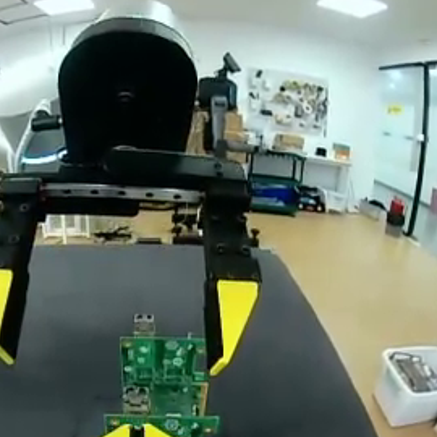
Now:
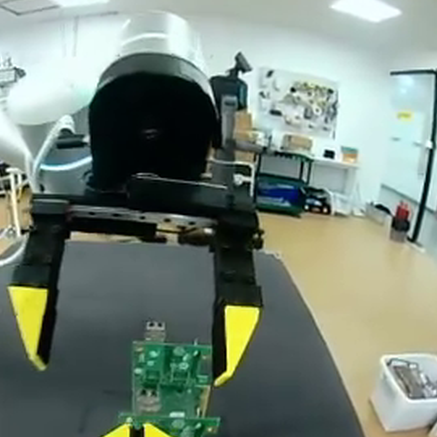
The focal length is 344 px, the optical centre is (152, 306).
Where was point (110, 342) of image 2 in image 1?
[101, 345]
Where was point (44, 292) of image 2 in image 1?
[8, 273]
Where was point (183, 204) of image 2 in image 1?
[166, 175]
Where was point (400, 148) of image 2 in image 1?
[392, 142]
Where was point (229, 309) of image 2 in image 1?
[221, 285]
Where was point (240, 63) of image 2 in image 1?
[228, 64]
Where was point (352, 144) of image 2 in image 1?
[343, 141]
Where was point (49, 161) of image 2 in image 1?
[30, 153]
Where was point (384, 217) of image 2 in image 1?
[379, 213]
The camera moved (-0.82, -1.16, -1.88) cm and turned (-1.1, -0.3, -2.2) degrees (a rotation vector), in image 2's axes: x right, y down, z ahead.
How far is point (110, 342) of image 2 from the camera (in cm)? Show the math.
In image 1: (101, 345)
Lens distortion: small
With the camera's turn undone = (101, 345) rotated by (1.1, 0.3, 2.2) degrees = (102, 336)
Shift in x = 102 − 110 = -8 px, too small to triangulate
Depth by eye ≈ 51.1 cm
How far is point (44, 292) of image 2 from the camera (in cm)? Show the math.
In image 1: (8, 273)
Lens distortion: too large to triangulate
Depth by eye ≈ 16.5 cm
